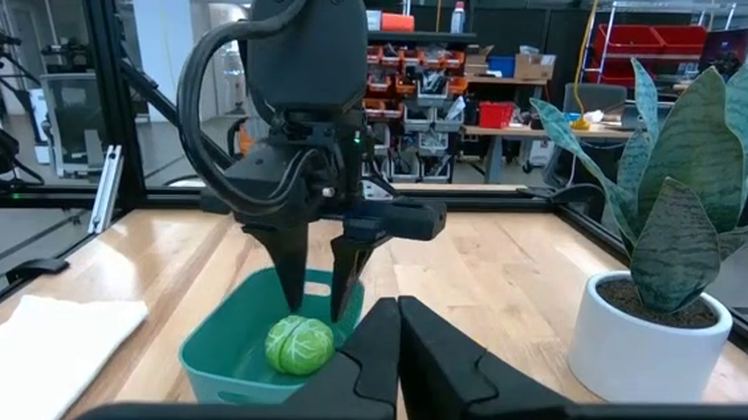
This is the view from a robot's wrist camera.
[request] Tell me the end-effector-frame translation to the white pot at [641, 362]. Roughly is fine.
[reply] 0.19m right, 0.13m down and 0.16m forward
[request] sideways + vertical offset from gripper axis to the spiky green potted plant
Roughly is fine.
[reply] 0.19m right and 0.10m down
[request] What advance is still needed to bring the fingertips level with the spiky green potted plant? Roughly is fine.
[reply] 0.16m
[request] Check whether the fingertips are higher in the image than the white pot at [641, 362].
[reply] yes
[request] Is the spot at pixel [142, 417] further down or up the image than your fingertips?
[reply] down
